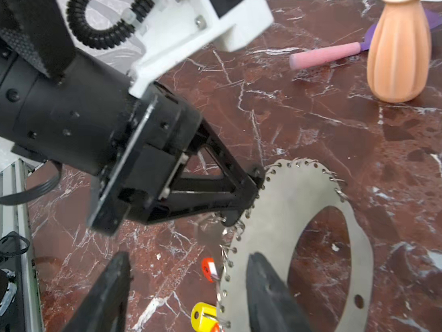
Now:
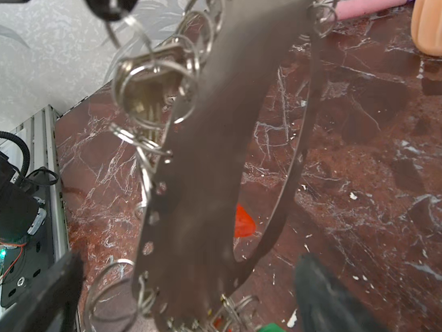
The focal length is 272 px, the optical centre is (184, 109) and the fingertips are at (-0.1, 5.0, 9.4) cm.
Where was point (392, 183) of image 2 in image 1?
[369, 232]
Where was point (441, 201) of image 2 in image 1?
[415, 248]
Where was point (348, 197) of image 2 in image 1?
[330, 250]
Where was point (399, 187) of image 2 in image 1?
[376, 236]
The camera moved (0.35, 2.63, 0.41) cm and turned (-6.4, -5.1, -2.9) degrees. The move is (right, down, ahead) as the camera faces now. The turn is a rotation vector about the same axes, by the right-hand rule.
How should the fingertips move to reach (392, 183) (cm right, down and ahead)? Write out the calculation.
Match in image 1: (369, 232)
Lens distortion: small, but non-square pixels can throw off triangulation
Estimated depth ≈ 24.5 cm
Right of the camera ≈ 18.9 cm
Down from the camera ≈ 6.3 cm
Offset = (right, down, depth) − fingertips = (18.9, 6.3, 24.5) − (-0.1, 5.0, 9.4) = (19.0, 1.3, 15.1) cm
Between the fingers? no
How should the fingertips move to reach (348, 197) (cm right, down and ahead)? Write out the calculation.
Match in image 1: (330, 250)
Lens distortion: small, but non-square pixels can throw off triangulation
Estimated depth ≈ 25.4 cm
Right of the camera ≈ 15.4 cm
Down from the camera ≈ 7.8 cm
Offset = (right, down, depth) − fingertips = (15.4, 7.8, 25.4) − (-0.1, 5.0, 9.4) = (15.5, 2.8, 16.0) cm
Between the fingers? no
